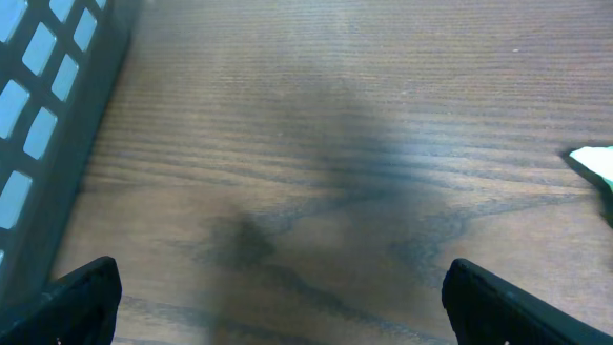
**Question:** Along the approach direction, how far must the gripper still advance to reach the grey basket at (35,34) (centimetres)? Roughly is fine. Digits only.
**Answer:** 10

**Question:** If I want the fingers aimed exactly at the grey basket at (35,34), how do I shift them without going forward (centimetres)? Roughly is fine. Digits only. Use signs: + is right and down.
**Answer:** [-12, -5]

